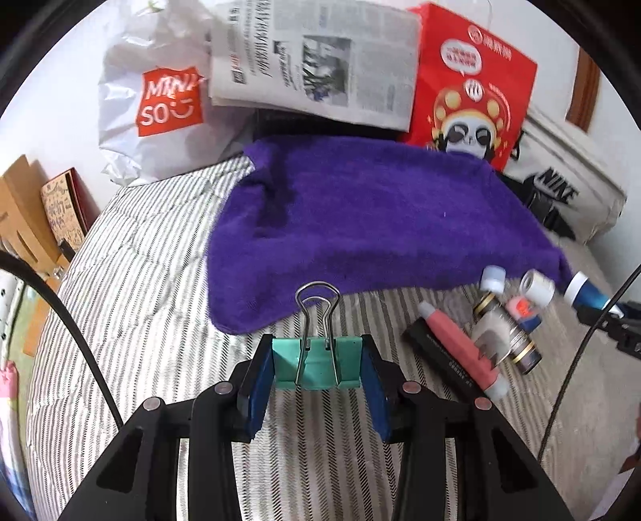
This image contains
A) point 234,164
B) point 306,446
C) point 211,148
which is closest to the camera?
point 306,446

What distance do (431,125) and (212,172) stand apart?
322 millimetres

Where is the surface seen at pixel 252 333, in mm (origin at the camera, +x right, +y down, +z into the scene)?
(-41, 36, 155)

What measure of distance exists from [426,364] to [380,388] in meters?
0.092

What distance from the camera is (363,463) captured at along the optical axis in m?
0.107

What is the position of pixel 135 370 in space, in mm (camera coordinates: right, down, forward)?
(-125, 64, 128)

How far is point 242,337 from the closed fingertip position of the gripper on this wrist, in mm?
53

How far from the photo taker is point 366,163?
11.55 inches

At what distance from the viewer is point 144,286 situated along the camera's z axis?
17.2 centimetres

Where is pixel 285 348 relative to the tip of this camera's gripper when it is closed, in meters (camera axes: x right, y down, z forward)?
(-0.013, -0.003, -0.023)

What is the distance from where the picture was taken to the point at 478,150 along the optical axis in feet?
1.008

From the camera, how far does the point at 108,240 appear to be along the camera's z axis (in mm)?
205

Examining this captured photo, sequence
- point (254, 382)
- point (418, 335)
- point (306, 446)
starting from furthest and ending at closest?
point (418, 335) → point (306, 446) → point (254, 382)

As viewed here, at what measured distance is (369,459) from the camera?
0.108 meters

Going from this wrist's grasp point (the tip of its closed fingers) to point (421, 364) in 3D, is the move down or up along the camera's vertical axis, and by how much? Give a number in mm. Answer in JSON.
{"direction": "down", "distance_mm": 22}

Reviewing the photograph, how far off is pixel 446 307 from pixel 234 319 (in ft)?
0.515

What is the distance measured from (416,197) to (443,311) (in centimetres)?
15.1

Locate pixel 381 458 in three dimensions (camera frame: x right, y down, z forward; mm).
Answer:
(37, 102, 108)

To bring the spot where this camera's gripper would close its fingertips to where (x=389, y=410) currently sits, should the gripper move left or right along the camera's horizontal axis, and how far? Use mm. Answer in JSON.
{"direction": "right", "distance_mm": 23}

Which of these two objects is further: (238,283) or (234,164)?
(234,164)

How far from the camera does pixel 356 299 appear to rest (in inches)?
6.90

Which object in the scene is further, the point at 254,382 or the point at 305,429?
the point at 305,429

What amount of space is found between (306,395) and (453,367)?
9.3 centimetres

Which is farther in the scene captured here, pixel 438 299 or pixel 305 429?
pixel 438 299

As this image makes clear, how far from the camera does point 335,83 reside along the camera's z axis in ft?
0.776

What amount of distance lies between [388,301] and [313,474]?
0.415ft

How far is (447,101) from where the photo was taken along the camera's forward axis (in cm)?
25.1
